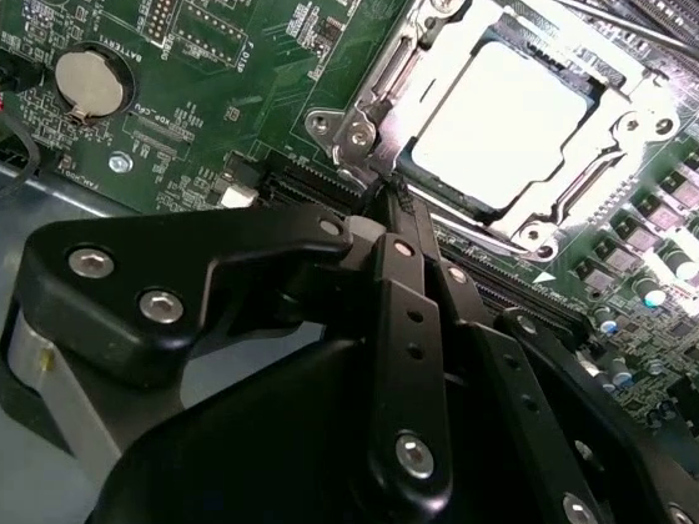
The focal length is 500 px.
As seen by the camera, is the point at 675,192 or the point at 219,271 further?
the point at 675,192

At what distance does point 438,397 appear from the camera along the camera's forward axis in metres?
0.077

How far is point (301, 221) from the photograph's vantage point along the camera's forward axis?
112mm

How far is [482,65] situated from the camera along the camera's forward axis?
0.454 feet

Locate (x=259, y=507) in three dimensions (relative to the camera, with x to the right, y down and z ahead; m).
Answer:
(-0.011, 0.029, 0.059)

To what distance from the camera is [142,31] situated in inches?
5.72

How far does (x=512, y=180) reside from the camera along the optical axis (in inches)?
6.26

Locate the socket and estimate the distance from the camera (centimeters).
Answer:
(376, 101), 14.8 centimeters

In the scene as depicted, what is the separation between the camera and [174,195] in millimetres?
177

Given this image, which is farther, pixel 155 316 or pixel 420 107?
pixel 420 107

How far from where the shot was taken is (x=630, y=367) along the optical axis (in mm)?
217

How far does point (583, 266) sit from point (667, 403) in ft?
0.321

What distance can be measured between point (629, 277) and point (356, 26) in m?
0.139

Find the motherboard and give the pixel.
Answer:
(212,65)

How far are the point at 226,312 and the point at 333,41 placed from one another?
0.090m

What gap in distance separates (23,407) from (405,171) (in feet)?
0.392

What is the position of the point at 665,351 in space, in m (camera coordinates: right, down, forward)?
(0.137, 0.039, 0.209)

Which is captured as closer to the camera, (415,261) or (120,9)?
(415,261)

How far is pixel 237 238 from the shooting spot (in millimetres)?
97
